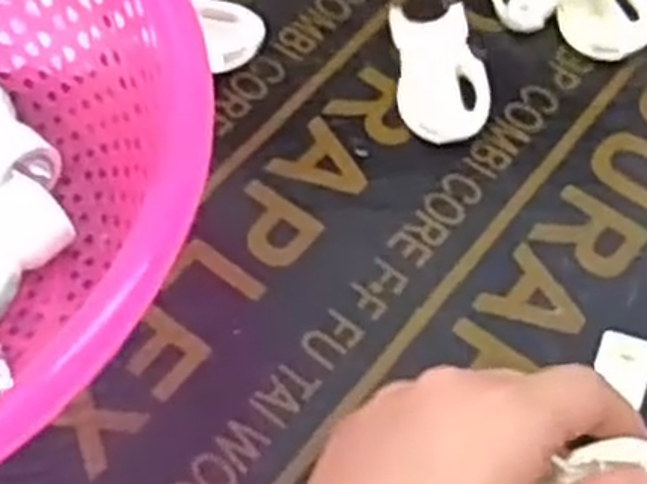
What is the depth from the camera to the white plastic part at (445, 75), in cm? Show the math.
Edges: (451, 5), (464, 142)
Actual size across the view ~ 5.5 cm
Size in pixels = sqrt((464 - 451)**2 + (142 - 5)**2) = 138 px
Focal length ~ 1130 px
Depth = focal length * actual size / size in pixels = 1130 * 5.5 / 138 = 45.0 cm
